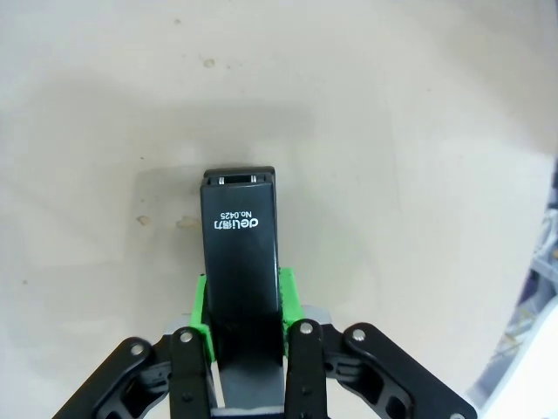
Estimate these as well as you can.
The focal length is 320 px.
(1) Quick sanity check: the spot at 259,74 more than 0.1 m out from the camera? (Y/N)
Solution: Y
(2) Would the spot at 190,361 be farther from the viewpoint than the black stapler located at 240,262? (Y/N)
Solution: N
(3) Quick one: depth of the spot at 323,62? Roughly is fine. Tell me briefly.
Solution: About 0.14 m from the camera.
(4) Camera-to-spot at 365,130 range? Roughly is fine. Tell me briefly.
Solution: 0.16 m or so.
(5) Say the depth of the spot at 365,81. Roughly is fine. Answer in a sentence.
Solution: It's roughly 0.15 m from the lens.
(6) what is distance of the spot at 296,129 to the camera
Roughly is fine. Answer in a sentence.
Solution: The depth is 0.15 m.
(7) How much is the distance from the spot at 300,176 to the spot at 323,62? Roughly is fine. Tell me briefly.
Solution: 0.06 m or so.
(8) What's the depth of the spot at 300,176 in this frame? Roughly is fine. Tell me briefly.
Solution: Depth: 0.16 m.
